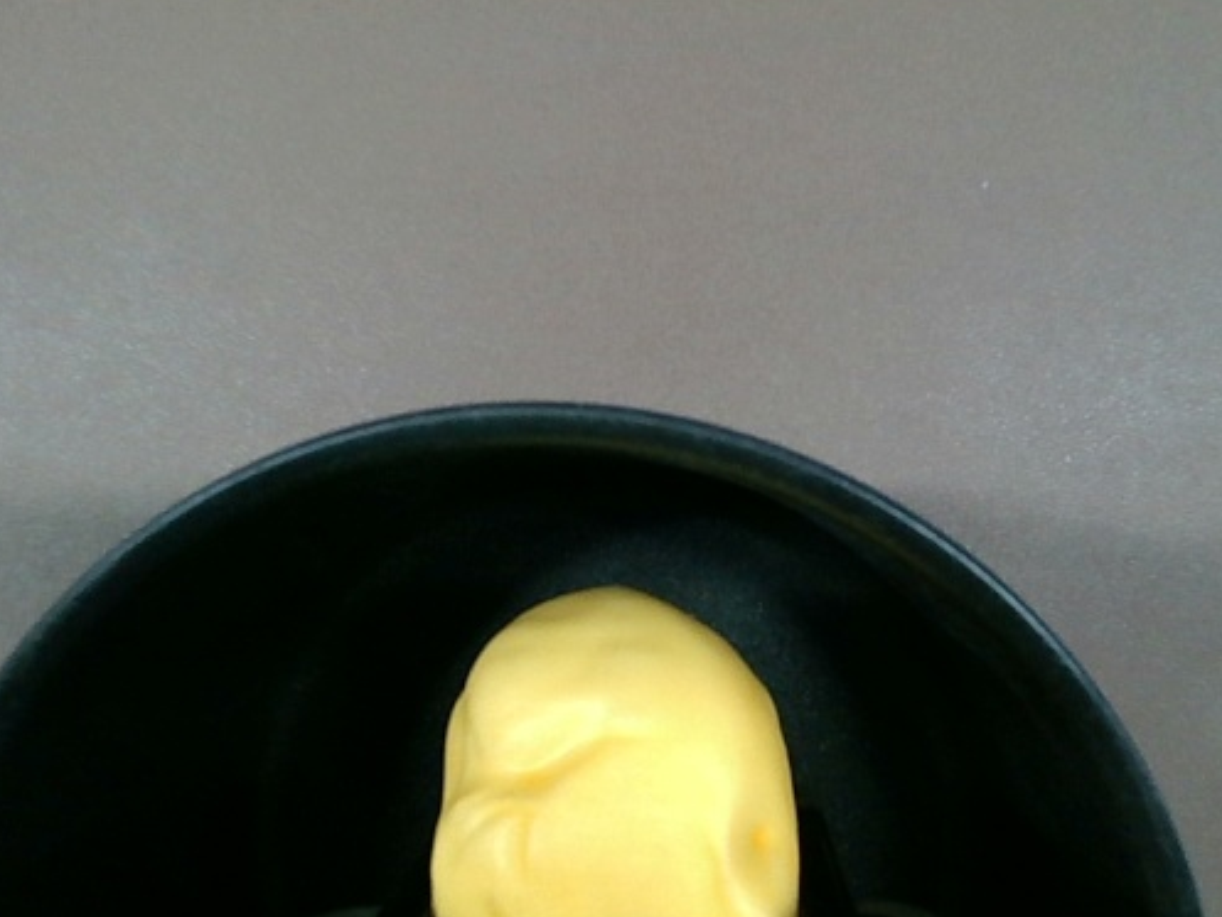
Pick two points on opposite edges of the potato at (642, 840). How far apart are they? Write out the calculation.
Physical size ≈ 4.6 cm
Endpoints: (433, 840), (797, 840)
Size in pixels = 797 - 433 = 364 px
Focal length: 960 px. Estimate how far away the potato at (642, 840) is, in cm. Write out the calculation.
Depth = focal length × physical size / size in pixels = 960 × 4.6 / 364 = 12.1 cm
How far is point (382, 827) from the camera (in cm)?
20.7
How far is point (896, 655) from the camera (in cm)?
18.5
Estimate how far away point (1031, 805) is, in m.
0.148
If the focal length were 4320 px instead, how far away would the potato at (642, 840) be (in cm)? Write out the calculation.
Depth = focal length × physical size / size in pixels = 4320 × 4.6 / 364 = 54.6 cm
